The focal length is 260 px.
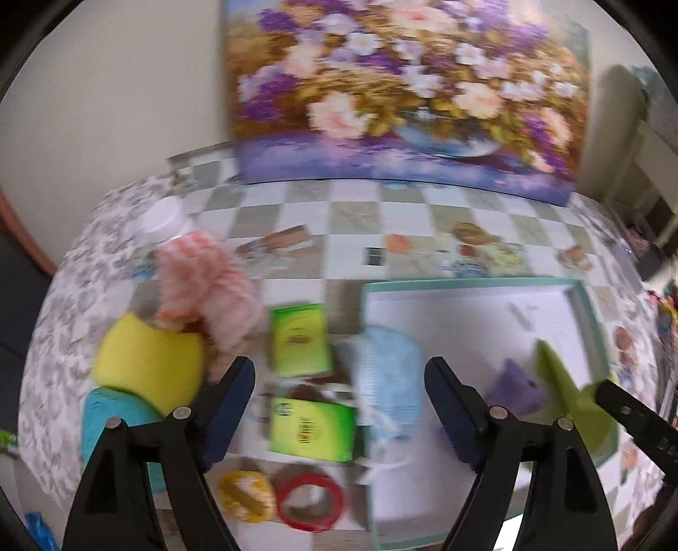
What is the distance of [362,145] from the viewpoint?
0.323 m

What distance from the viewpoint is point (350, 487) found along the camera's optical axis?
171mm

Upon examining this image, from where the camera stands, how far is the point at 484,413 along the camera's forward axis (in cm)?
6.9

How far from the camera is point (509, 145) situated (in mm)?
288

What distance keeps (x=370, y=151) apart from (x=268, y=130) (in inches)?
5.92

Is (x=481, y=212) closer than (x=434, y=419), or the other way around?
(x=434, y=419)

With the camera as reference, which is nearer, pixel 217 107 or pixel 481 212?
pixel 481 212

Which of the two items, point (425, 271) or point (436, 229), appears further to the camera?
point (436, 229)

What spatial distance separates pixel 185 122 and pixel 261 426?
0.529m

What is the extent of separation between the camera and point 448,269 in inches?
10.77

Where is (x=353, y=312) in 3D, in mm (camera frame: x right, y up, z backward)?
(15, -21, -253)

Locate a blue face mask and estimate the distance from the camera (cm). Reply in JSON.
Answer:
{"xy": [388, 373], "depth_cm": 18.4}

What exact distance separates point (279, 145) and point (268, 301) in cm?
23.1

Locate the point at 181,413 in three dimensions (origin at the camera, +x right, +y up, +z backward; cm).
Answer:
(-5.2, -4.1, -6.9)

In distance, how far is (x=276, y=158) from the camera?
340mm

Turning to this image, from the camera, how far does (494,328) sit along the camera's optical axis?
0.761 ft

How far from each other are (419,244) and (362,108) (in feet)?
0.660

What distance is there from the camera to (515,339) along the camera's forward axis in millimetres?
224
